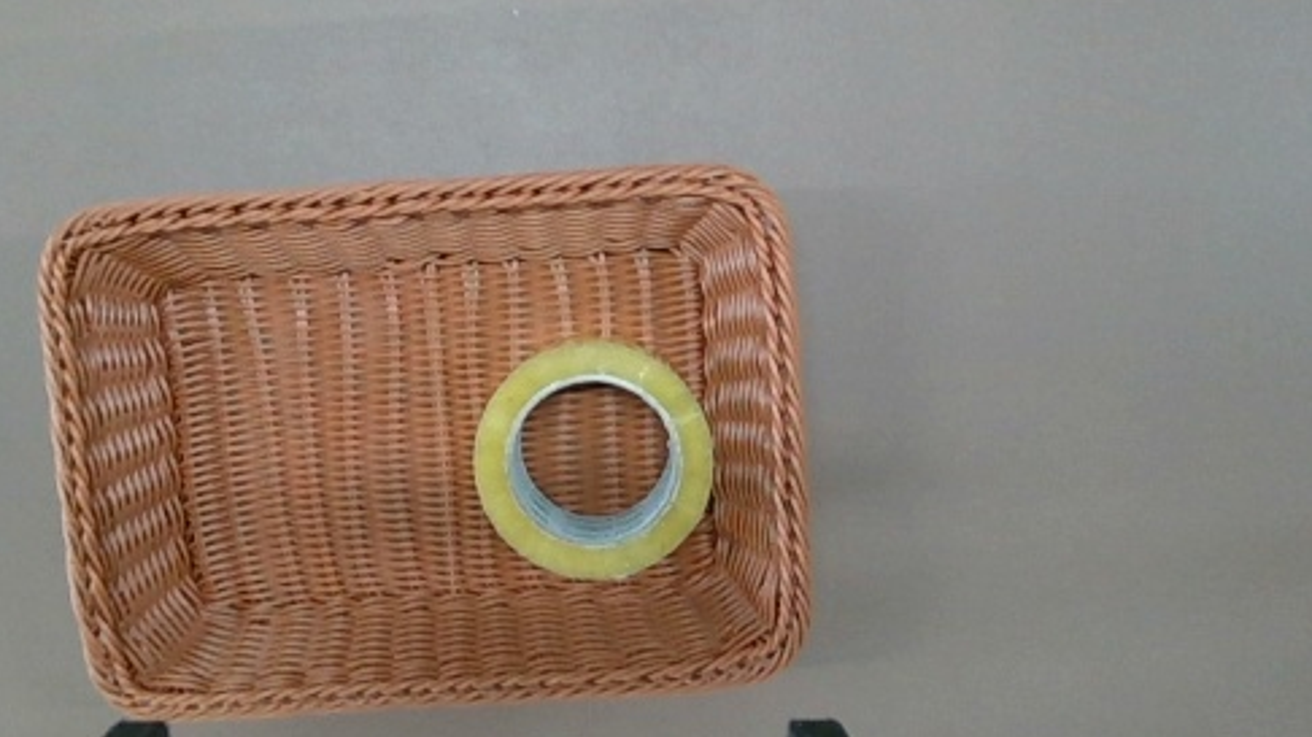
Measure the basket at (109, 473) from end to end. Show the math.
Real size: about 34.2 cm
Endpoints: (57, 466), (804, 420)
Size in pixels = sqrt((804 - 57)^2 + (466 - 420)^2) = 748 px
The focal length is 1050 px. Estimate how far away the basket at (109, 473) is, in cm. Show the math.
Depth = focal length * real size / size in pixels = 1050 * 34.2 / 748 = 48.0 cm
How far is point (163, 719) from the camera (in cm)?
50.0
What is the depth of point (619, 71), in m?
0.53
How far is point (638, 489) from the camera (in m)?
0.54
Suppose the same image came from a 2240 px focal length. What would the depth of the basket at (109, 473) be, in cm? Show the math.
Depth = focal length * real size / size in pixels = 2240 * 34.2 / 748 = 102.4 cm
